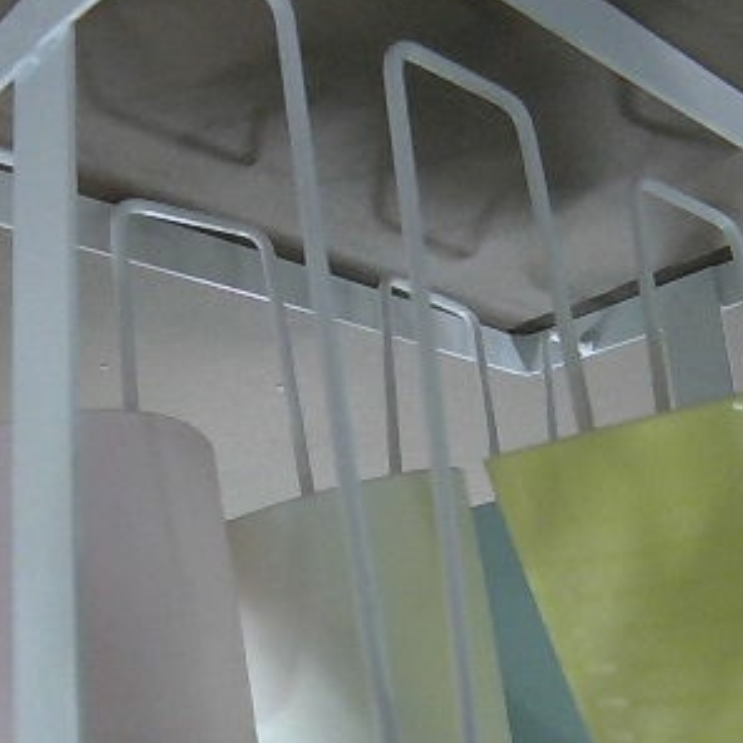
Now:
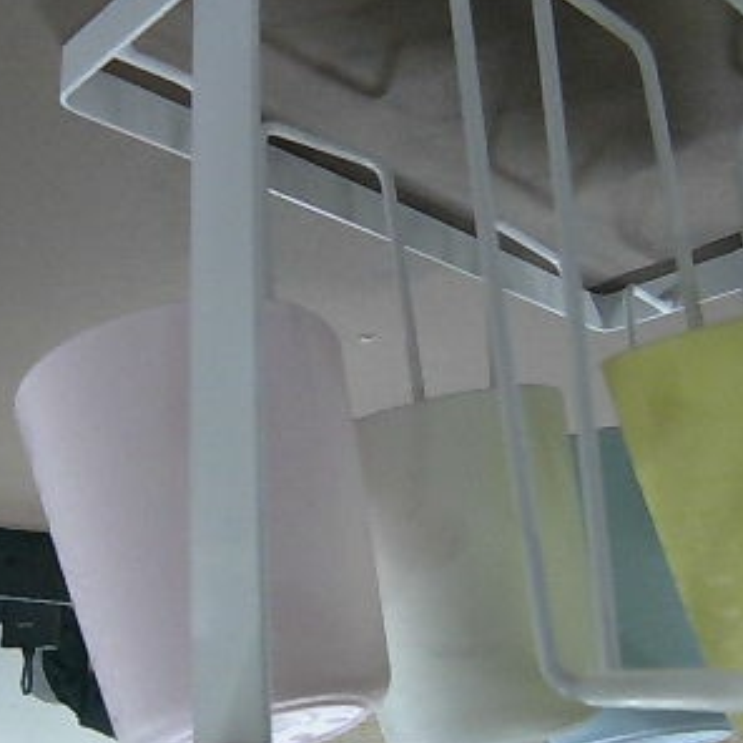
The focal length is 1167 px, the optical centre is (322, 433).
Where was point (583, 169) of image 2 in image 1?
[482, 220]
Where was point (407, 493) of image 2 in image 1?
[293, 596]
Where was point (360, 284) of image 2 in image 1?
[267, 339]
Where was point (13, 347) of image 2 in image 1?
out of view
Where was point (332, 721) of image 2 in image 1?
out of view
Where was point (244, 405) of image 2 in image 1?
[62, 559]
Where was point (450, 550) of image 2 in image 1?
[341, 657]
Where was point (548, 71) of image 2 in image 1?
[401, 155]
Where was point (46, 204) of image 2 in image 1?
out of view
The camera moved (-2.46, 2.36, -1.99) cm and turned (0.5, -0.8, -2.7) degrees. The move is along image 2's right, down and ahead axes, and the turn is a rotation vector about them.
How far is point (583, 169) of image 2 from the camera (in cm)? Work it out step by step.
In image 1: (482, 220)
Lens distortion: small
With the camera's turn undone = (482, 220) rotated by (-0.5, 0.8, 2.7) degrees = (508, 238)
Parallax in x = 508 - 583 = -75 px
Pixels from centre = 508 - 322 = 186 px
Depth = (focal length * move right - pixels from centre * move ahead) / parallax = (1167 * (-2.46) - 186 * (-1.99)) / (-75) = (-2870.82 - (-370.14)) / (-75) = -2500.68 / (-75) = 33.3 cm
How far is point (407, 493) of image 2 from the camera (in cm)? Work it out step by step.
In image 1: (293, 596)
Lens distortion: small
With the camera's turn undone = (293, 596) rotated by (-0.5, 0.8, 2.7) degrees = (301, 605)
Parallax in y = 605 - 493 = 112 px
Pixels from centre = 605 - 433 = 172 px
Depth = (focal length * move down - pixels from centre * move ahead) / parallax = (1167 * 2.36 - 172 * (-1.99)) / 112 = (2754.12 - (-342.28)) / 112 = 3096.4 / 112 = 27.6 cm
